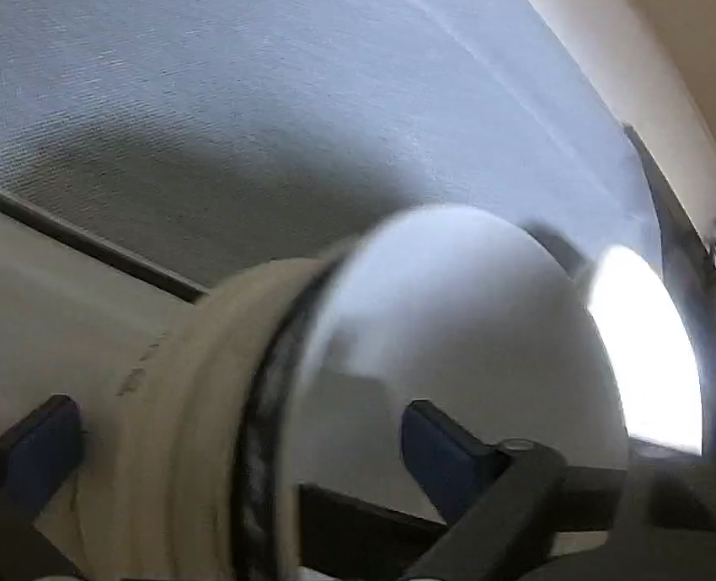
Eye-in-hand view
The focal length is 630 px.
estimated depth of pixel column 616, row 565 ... 2.6 inches.
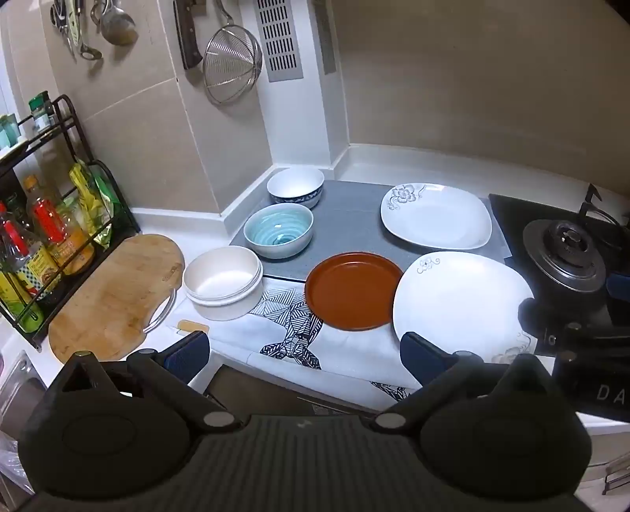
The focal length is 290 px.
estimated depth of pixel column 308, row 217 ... 20.7 inches.
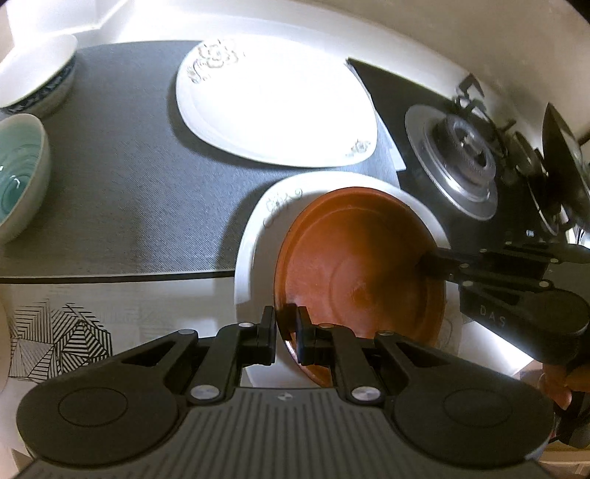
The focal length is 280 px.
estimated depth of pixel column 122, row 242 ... 6.9 inches.
